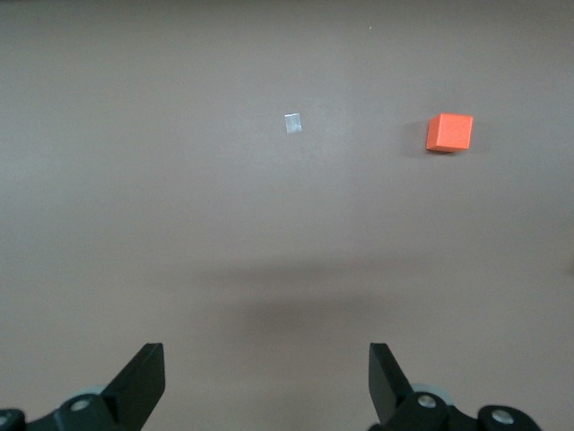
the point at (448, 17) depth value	0.540 m
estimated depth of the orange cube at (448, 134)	0.518 m
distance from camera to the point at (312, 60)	0.556 m
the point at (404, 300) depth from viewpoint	0.593 m
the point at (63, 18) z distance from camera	0.566 m
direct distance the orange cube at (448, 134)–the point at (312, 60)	0.242 m
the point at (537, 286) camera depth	0.581 m
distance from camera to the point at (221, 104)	0.570 m
